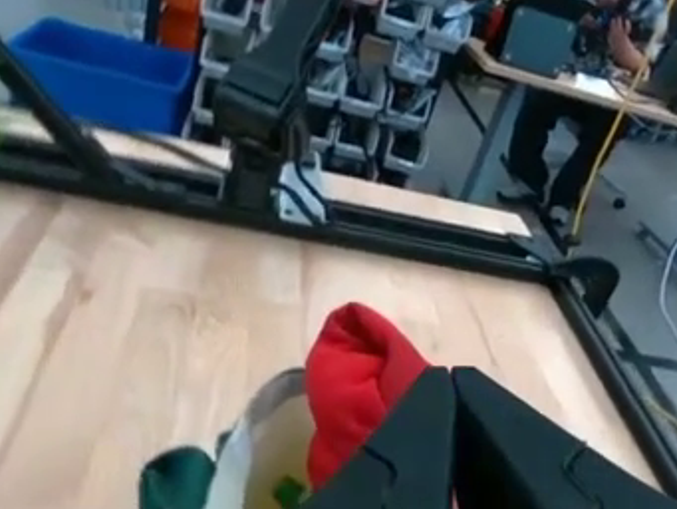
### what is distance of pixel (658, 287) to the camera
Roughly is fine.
Around 273 centimeters.

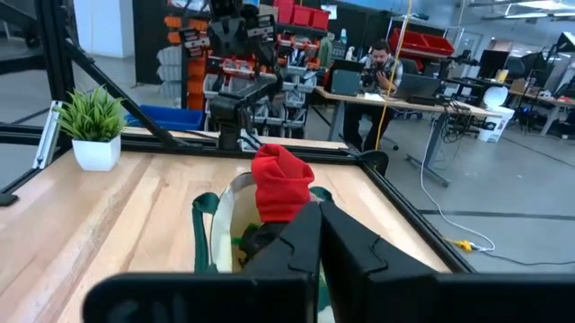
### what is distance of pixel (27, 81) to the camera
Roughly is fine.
Around 336 centimeters.

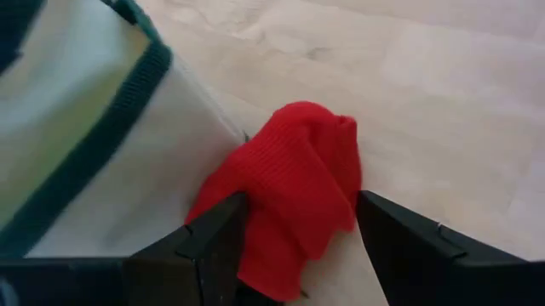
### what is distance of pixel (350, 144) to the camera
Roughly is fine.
Around 13 centimeters.

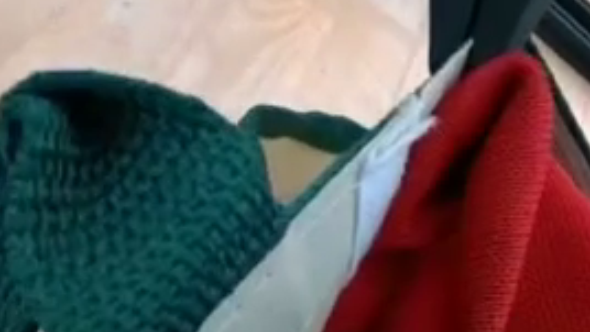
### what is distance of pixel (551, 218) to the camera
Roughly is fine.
Around 10 centimeters.

